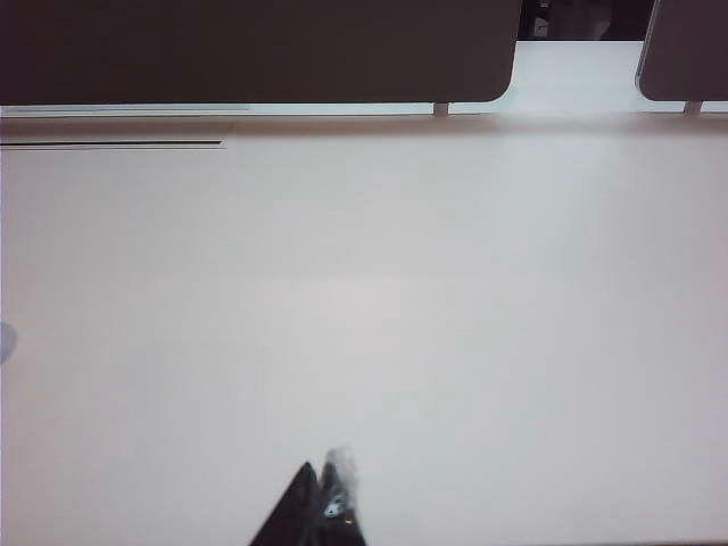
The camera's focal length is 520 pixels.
Q1. Which is nearest the camera out of point [569, 73] and point [264, 345]?
A1. Point [264, 345]

Q2. Of the two, point [271, 364] and point [582, 476], which one is farther back?
A2. Point [271, 364]

Q3. How far is point [671, 25] away from point [271, 364]? Give it in inches. Roughly is fine.
A3. Around 29 in

Q4. Distance of point [671, 25] from the lens? Give it in inches. Roughly is fine.
A4. Around 29 in

Q5. Guess how far point [471, 117] is from the lens. Give it in inches. Roughly is fine.
A5. Around 32 in

Q6. How far is point [38, 154] from where the picture was taken? Give it in inches. Roughly is fine.
A6. Around 26 in

Q7. Please estimate how far point [582, 476] lies from point [38, 154]. Give it in inches. Roughly is fine.
A7. Around 28 in

